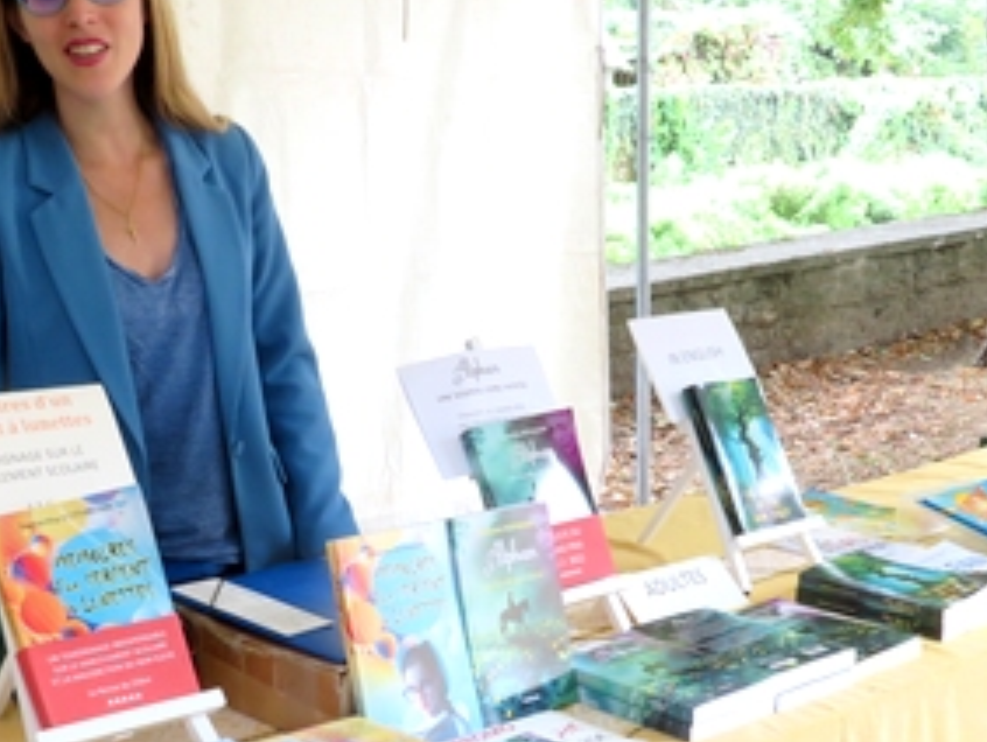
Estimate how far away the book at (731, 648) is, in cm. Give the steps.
Edge pixels: (634, 629), (854, 656)
Physical span ~ 27.2 cm
Apparent span = sqrt((854 - 634)**2 + (656 - 629)**2) = 222 px
Focal length ~ 1490 px
Distance from the camera = focal length * physical span / apparent span = 1490 * 27.2 / 222 = 182.6 cm
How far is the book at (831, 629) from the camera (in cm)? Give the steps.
Edge pixels: (742, 612), (919, 654)
Physical span ~ 22.8 cm
Apparent span = sqrt((919 - 742)**2 + (654 - 612)**2) = 182 px
Distance from the camera = focal length * physical span / apparent span = 1490 * 22.8 / 182 = 186.7 cm
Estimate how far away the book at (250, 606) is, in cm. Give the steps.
Edge pixels: (177, 600), (336, 600)
Physical span ~ 19.4 cm
Apparent span = 336 - 177 = 159 px
Distance from the camera = focal length * physical span / apparent span = 1490 * 19.4 / 159 = 181.8 cm
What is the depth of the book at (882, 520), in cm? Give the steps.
Edge pixels: (804, 501), (942, 529)
Physical span ~ 23.9 cm
Apparent span = sqrt((942 - 804)**2 + (529 - 501)**2) = 141 px
Distance from the camera = focal length * physical span / apparent span = 1490 * 23.9 / 141 = 252.6 cm
